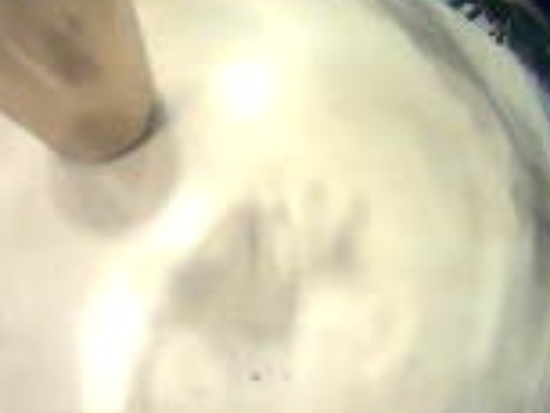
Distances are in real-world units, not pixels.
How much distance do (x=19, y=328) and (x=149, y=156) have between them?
192 millimetres

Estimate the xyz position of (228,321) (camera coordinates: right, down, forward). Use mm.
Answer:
(-32, 88, 197)

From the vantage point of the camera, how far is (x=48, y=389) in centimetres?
13.3

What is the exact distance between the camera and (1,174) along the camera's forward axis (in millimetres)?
172

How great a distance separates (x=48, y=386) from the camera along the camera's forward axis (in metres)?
0.134

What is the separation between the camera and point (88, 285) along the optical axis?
0.171m

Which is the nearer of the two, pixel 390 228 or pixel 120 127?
pixel 120 127

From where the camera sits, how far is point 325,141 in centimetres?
26.1

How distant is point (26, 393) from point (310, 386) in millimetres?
264

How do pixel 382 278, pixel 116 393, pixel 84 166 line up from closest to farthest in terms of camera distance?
pixel 116 393, pixel 84 166, pixel 382 278

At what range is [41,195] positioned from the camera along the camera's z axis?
179mm

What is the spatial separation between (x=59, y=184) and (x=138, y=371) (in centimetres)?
17.7

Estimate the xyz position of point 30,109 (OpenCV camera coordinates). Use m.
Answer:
(-0.111, -0.062, 0.103)

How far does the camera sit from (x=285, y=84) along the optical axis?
0.873 feet

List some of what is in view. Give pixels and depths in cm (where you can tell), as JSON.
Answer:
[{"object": "vase", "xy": [59, 34]}, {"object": "light wooden table", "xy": [364, 303], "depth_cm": 23.5}]

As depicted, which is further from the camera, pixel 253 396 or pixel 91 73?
pixel 253 396

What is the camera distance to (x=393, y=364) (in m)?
0.231

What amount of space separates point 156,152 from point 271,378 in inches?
8.27
